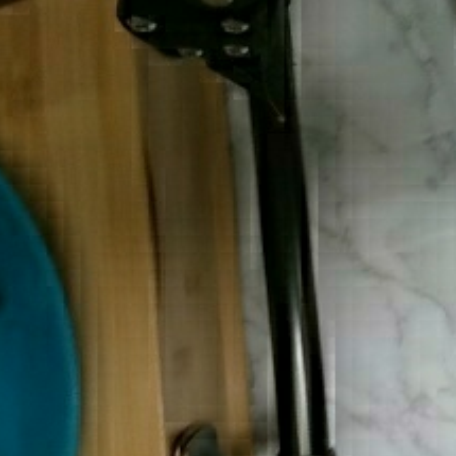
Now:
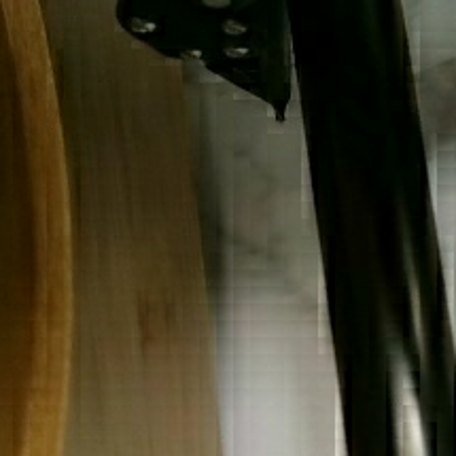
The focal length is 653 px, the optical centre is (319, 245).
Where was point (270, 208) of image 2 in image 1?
[351, 207]
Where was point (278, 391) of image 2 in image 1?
[352, 311]
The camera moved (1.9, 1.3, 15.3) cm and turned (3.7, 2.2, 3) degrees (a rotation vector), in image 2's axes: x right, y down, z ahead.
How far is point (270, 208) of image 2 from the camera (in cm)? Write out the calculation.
Match in image 1: (351, 207)
Lens distortion: small
Without the rotation = (351, 207) rotated by (-3.7, -2.2, -3) degrees = (325, 248)
Parallax in x = 325 - 270 = 55 px
Pixels from centre = 325 - 319 = 6 px
Depth = (focal length * move right - pixels from centre * move ahead) / parallax = (653 * 1.9 - 6 * 15.3) / 55 = (1240.7 - 91.8) / 55 = 1148.9 / 55 = 20.9 cm
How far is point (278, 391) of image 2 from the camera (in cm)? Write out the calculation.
Match in image 1: (352, 311)
Lens distortion: small
Without the rotation = (352, 311) rotated by (-3.7, -2.2, -3) degrees = (332, 353)
Parallax in x = 332 - 278 = 54 px
Pixels from centre = 332 - 319 = 13 px
Depth = (focal length * move right - pixels from centre * move ahead) / parallax = (653 * 1.9 - 13 * 15.3) / 54 = (1240.7 - 198.9) / 54 = 1041.8 / 54 = 19.3 cm
